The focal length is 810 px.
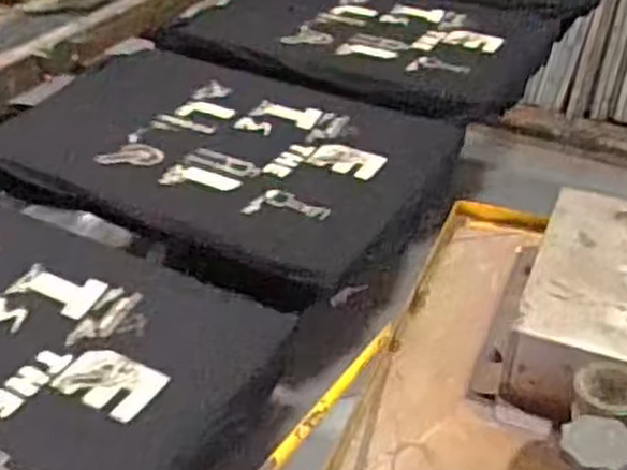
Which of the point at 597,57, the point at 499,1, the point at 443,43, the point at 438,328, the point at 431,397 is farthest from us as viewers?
the point at 597,57

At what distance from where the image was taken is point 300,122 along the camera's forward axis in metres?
1.156

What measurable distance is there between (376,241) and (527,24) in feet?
2.776

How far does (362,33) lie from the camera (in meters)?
1.385

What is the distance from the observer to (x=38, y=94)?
1.225 meters

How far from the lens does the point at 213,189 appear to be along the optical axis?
1.027 meters

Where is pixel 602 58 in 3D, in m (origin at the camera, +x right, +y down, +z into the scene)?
(0.887, -0.542, 2.518)

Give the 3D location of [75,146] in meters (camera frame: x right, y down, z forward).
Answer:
(-0.350, -0.130, 1.190)

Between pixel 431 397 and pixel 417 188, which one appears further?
pixel 417 188

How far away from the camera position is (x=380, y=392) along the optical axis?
2.221 feet

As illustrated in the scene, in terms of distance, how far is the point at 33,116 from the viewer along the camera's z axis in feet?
3.945

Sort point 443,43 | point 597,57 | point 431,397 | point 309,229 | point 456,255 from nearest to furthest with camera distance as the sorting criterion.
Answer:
point 431,397, point 456,255, point 309,229, point 443,43, point 597,57

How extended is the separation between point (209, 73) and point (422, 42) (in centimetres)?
37.1

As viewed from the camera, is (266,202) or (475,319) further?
(266,202)

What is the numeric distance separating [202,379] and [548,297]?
0.442 meters

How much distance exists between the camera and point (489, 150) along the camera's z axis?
2871 millimetres

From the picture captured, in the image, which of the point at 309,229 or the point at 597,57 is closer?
the point at 309,229

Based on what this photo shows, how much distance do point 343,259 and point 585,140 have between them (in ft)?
6.394

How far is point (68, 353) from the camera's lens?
79.3 centimetres

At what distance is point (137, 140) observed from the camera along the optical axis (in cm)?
111.7

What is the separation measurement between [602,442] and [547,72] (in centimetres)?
227.6

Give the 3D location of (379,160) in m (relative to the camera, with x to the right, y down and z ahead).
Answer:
(0.088, -0.100, 1.089)

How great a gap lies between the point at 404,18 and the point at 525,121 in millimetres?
1401
